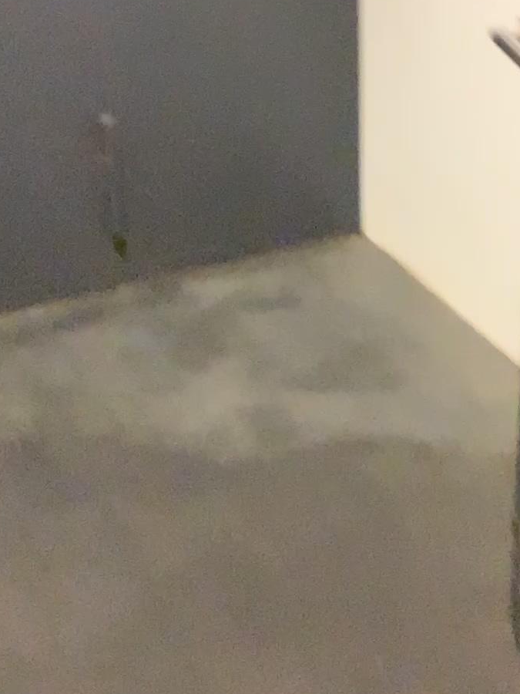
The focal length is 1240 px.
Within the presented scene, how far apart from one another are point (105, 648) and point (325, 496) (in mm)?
508

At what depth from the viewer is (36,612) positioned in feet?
6.89

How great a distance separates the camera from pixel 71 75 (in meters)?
2.77

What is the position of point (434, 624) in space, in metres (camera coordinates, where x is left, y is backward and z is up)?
(-0.28, -2.02, -0.44)

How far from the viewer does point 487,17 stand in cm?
245

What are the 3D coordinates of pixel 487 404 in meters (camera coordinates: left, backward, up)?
(-0.47, -2.58, -0.12)

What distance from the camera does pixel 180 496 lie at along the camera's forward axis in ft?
7.69

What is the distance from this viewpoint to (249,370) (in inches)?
107

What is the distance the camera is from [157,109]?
2.90 m

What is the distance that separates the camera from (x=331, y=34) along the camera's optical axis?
9.74 feet

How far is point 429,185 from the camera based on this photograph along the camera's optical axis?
2.87 metres

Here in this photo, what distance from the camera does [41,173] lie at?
113 inches

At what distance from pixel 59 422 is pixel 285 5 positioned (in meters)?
1.11

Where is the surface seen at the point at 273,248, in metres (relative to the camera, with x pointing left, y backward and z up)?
(-0.03, -3.21, 0.25)
